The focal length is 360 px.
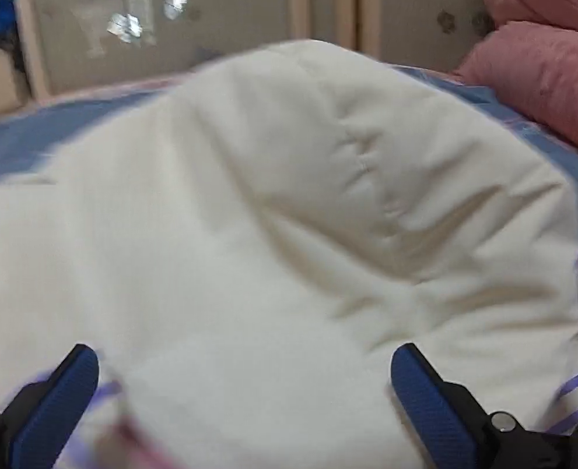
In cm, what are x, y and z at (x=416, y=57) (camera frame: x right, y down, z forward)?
(41.9, -56.1, 100.2)

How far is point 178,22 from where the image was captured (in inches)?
32.68

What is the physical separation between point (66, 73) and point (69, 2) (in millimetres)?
220

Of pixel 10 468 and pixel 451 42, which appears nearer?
pixel 10 468

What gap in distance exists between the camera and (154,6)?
78.7 cm

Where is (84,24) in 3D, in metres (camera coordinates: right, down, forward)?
(-0.545, -0.600, 0.758)

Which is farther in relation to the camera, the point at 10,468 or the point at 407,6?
the point at 407,6

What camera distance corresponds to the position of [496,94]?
0.746m

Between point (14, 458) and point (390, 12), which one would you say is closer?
point (14, 458)

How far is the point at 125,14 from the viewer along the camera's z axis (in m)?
0.777

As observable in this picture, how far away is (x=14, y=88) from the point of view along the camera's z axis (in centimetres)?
83.6

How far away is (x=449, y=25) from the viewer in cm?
94.9

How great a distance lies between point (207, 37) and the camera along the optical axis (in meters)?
0.875

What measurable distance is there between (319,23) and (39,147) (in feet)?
2.702

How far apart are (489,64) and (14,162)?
103.5cm

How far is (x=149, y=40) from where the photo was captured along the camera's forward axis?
841 millimetres

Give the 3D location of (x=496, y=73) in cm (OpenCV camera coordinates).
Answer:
(52.3, -39.6, 71.9)

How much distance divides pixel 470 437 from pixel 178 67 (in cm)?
104.9

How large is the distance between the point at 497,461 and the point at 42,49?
1184 mm

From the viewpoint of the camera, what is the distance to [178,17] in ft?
2.697

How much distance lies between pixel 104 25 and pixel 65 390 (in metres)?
1.040
